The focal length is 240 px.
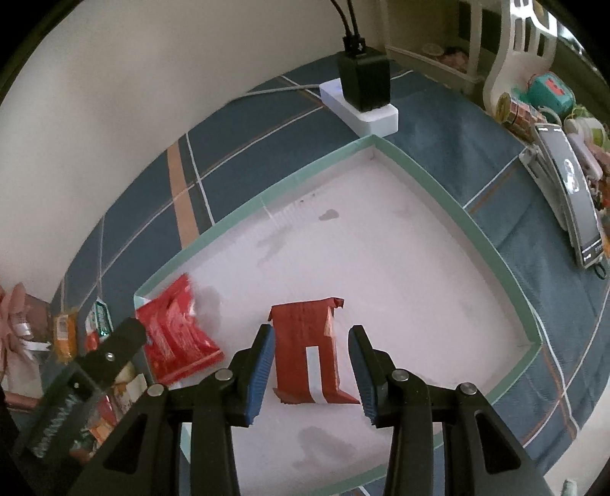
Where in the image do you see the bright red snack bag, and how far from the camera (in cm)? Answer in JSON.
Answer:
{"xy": [177, 332], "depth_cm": 16.4}

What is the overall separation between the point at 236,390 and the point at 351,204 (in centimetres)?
17.4

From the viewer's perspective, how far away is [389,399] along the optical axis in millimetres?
65

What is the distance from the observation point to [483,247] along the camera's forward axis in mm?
148

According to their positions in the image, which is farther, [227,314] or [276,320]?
[227,314]

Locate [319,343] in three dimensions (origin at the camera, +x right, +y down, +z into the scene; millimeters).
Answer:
(6, 48, 144)

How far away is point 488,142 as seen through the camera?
188 mm

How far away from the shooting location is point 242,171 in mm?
249

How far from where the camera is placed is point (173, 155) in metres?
0.313

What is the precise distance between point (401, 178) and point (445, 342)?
5.77 inches

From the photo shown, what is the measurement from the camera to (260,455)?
0.148 metres

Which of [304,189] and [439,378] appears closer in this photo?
[439,378]

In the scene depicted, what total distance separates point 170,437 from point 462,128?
355mm

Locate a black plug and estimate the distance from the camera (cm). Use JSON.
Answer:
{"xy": [366, 78], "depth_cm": 16.1}

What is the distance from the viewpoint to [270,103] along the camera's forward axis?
0.293 metres

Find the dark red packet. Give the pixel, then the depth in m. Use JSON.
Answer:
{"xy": [307, 355], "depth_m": 0.143}

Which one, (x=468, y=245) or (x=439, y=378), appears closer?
(x=439, y=378)

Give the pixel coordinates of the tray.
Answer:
(423,168)

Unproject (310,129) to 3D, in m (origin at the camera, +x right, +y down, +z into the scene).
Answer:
(0.002, -0.168, 0.249)

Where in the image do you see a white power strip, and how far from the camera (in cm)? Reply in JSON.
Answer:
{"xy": [380, 121], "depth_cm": 20.2}

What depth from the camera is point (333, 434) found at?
14.4 cm

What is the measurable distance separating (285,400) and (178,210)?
0.250 m
